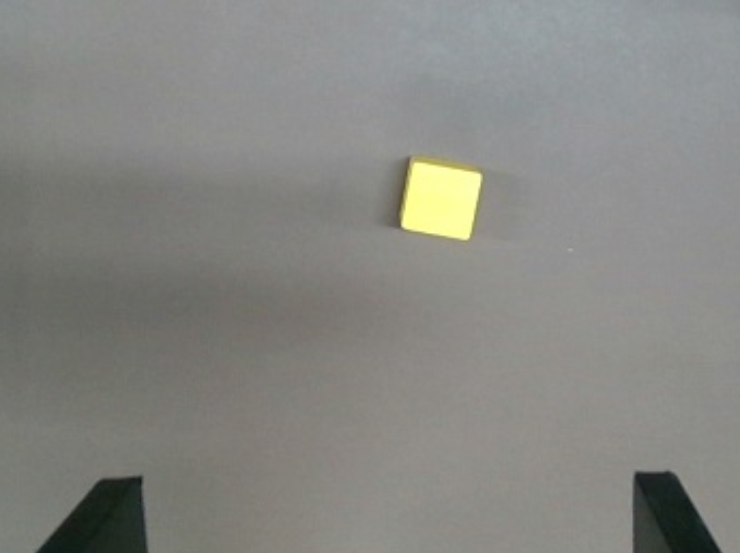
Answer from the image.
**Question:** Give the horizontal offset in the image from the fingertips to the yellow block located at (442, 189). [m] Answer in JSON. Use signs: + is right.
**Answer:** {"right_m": 0.013}

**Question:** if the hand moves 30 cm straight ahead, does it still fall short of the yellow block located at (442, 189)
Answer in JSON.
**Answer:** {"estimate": true}

